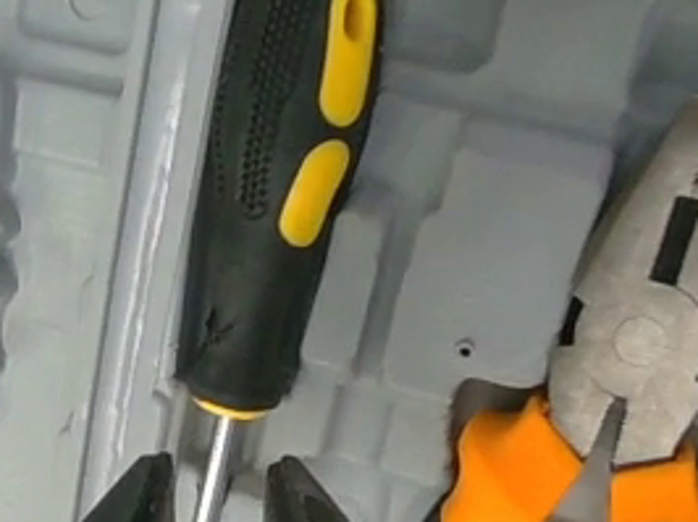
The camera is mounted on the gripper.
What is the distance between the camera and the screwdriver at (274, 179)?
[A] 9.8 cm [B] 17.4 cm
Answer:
B
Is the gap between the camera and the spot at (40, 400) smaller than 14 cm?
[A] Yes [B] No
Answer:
B
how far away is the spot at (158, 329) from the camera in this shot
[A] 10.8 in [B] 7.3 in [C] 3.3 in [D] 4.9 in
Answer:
B
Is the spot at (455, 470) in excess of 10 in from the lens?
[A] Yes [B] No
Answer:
B
